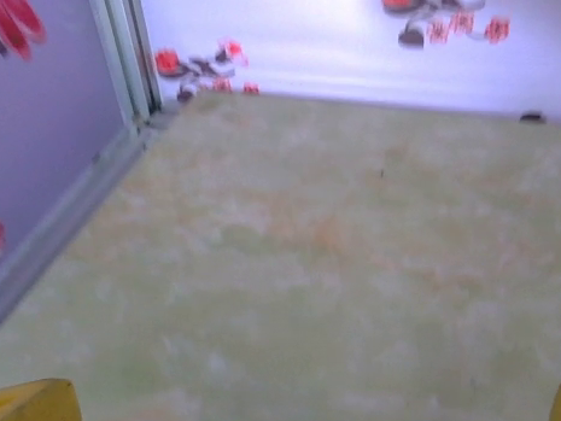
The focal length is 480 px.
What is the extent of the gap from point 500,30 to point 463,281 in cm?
25.0

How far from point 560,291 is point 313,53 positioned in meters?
0.310

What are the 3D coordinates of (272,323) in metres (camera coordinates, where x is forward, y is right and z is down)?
(0.276, -0.005, 0.066)

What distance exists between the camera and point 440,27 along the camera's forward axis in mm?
424

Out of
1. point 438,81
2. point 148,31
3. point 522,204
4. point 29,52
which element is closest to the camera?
point 522,204

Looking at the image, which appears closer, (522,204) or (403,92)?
(522,204)

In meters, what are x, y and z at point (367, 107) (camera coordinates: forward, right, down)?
(0.475, 0.088, -0.103)

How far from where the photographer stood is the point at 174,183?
385 mm

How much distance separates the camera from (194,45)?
0.495 m

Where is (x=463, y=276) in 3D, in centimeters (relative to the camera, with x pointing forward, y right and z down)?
(29.7, 11.8, 4.3)

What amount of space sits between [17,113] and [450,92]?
382mm

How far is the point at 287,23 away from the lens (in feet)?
1.501

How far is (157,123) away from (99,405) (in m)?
0.318

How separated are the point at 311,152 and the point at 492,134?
171mm

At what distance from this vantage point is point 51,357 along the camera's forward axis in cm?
26.4

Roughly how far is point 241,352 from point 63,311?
0.373ft

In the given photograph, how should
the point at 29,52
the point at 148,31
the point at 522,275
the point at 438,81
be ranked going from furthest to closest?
1. the point at 148,31
2. the point at 438,81
3. the point at 29,52
4. the point at 522,275

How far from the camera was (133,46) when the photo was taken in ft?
1.608

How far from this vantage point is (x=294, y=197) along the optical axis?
0.366m

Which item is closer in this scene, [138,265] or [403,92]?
[138,265]

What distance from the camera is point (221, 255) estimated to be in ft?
1.053

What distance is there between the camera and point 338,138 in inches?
17.00

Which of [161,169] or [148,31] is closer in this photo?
[161,169]
